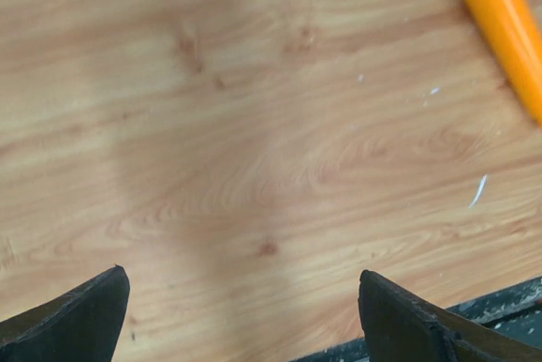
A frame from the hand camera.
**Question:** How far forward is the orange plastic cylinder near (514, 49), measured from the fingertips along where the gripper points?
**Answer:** roughly 235 millimetres

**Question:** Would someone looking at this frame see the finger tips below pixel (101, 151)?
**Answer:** yes

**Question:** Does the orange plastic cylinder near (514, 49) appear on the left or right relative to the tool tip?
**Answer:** right

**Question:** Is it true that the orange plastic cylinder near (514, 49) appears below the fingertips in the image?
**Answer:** no

